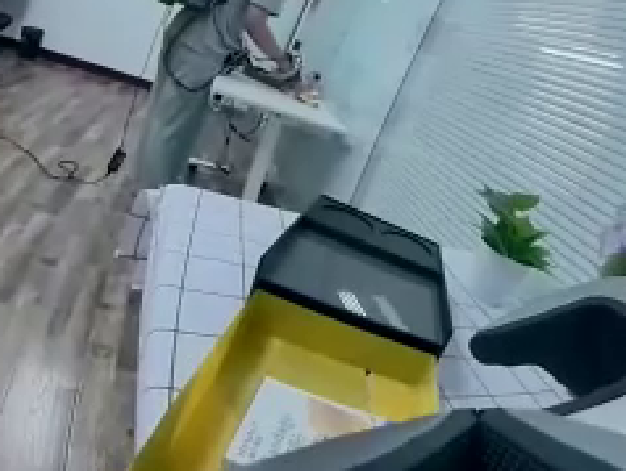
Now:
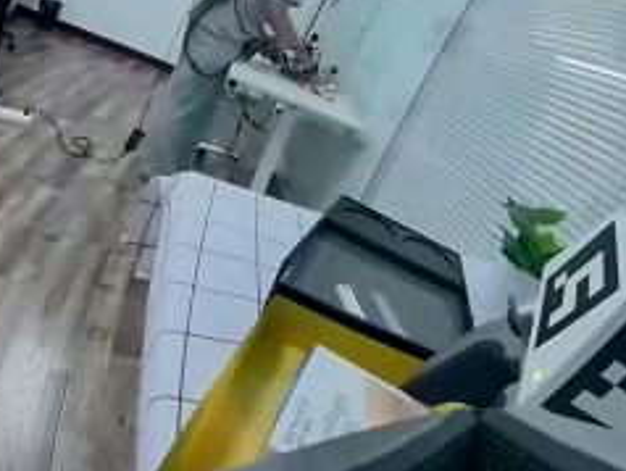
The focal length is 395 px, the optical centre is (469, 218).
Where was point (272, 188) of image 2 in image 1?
[264, 196]
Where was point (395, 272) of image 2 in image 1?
[376, 264]
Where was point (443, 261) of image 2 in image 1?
[422, 251]
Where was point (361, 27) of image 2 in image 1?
[342, 32]
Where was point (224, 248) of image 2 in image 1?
[211, 252]
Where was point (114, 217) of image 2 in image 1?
[111, 237]
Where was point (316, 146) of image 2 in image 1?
[305, 152]
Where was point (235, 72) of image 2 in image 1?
[219, 86]
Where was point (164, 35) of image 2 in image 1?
[139, 53]
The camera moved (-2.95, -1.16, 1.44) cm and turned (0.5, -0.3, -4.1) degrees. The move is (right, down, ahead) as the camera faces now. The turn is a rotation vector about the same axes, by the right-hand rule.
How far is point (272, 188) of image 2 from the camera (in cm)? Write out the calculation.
In image 1: (264, 196)
Lens distortion: too large to triangulate
Depth ≈ 244.8 cm
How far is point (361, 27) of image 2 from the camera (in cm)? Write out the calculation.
In image 1: (342, 32)
Lens distortion: too large to triangulate
Depth ≈ 227.2 cm
